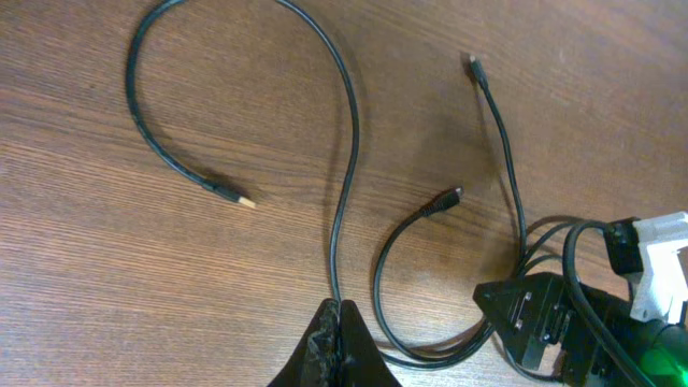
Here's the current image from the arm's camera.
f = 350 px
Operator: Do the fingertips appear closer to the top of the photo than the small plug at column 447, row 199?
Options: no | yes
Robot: no
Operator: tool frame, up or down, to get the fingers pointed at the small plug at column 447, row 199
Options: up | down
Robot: down
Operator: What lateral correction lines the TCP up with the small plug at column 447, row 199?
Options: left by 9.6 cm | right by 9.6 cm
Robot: right by 9.6 cm
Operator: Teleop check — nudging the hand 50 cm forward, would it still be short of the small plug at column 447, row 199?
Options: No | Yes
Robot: No
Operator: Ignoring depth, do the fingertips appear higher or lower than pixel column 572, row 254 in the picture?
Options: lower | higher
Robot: lower
